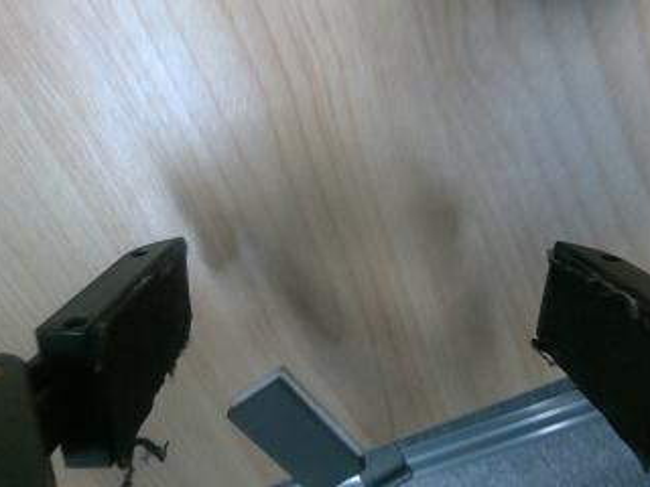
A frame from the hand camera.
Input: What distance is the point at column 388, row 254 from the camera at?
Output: Maybe 4.8 in.
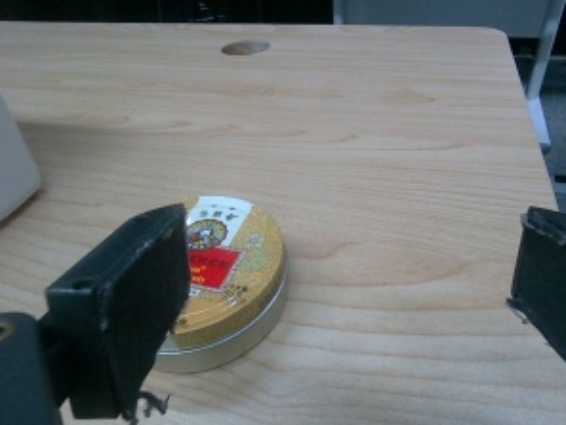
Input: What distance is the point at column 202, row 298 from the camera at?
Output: Maybe 5.4 in.
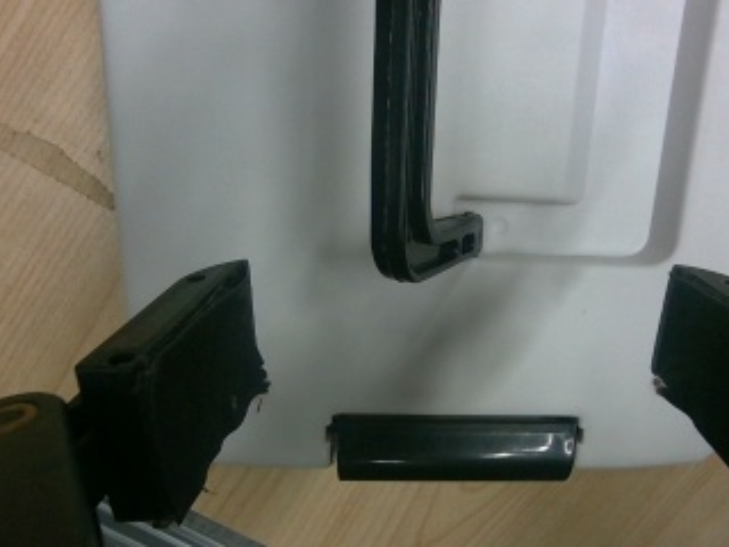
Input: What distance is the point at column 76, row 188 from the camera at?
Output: Maybe 5.9 in.
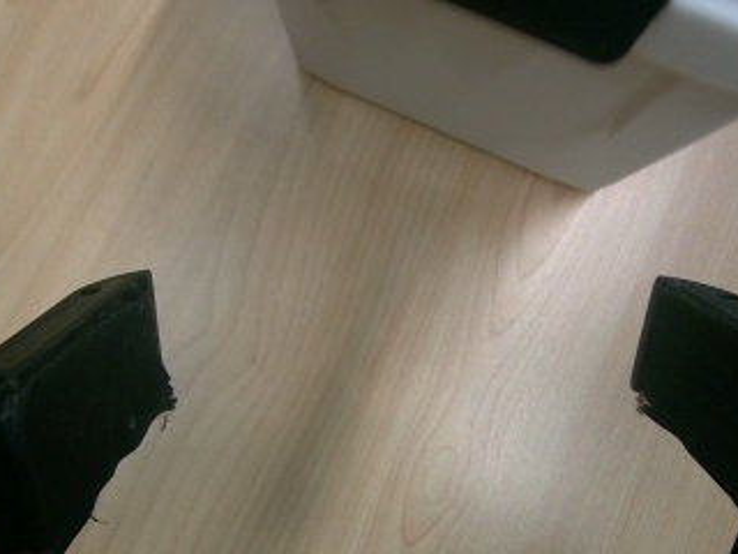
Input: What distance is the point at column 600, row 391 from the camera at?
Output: Maybe 8.6 in.
